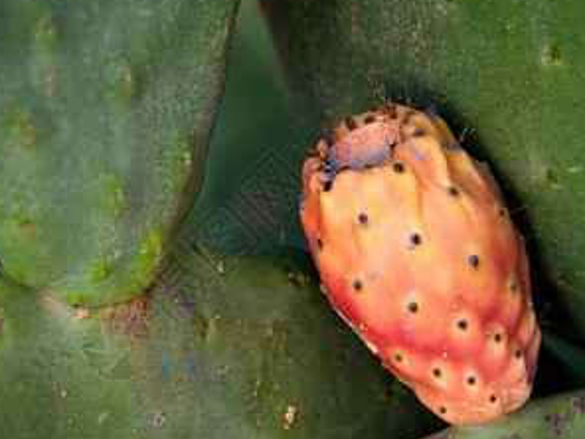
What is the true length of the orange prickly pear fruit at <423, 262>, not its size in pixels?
about 70mm
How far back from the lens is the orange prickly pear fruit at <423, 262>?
about 336mm
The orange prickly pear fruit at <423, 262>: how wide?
about 42mm
